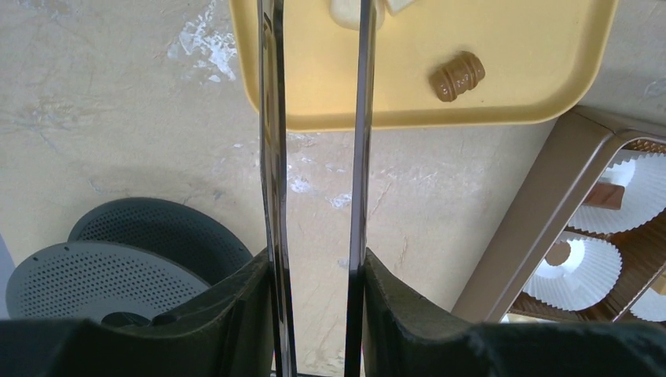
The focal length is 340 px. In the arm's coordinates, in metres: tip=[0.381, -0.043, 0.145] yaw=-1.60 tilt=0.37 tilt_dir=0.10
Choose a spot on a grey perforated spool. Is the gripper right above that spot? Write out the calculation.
Grey perforated spool: at (82, 279)
Where the gripper would land: (335, 144)
Gap right in the image ≈ -0.191 m
Gap up in the image ≈ -0.091 m
Image right, in the arm's axes = (cos(yaw), sin(yaw)) = (cos(-1.60), sin(-1.60)) = (-0.029, -1.000)
Image up, in the arm's axes = (-sin(yaw), cos(yaw)) = (1.000, -0.029)
Move = gap right × image right + gap up × image up = -0.191 × (-0.029, -1.000) + (-0.091) × (1.000, -0.029) = (-0.085, 0.194) m
Target = tip + move = (0.381, -0.043) + (-0.085, 0.194) = (0.296, 0.151) m
Distance to move = √((-0.085)² + 0.194²) = 0.212 m
Lined up (within 0.02 m)? 0.212 ≥ 0.02, so no
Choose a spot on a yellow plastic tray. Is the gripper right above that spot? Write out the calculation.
Yellow plastic tray: at (535, 41)
Where the gripper would land: (335, 144)
Gap right in the image ≈ 0.126 m
Gap up in the image ≈ 0.079 m
Image right, in the arm's axes = (cos(yaw), sin(yaw)) = (cos(-1.60), sin(-1.60)) = (-0.029, -1.000)
Image up, in the arm's axes = (-sin(yaw), cos(yaw)) = (1.000, -0.029)
Move = gap right × image right + gap up × image up = 0.126 × (-0.029, -1.000) + 0.079 × (1.000, -0.029) = (0.075, -0.128) m
Target = tip + move = (0.381, -0.043) + (0.075, -0.128) = (0.456, -0.171) m
Distance to move = √(0.075² + (-0.128)²) = 0.148 m
Lined up (within 0.02 m)? 0.148 ≥ 0.02, so no
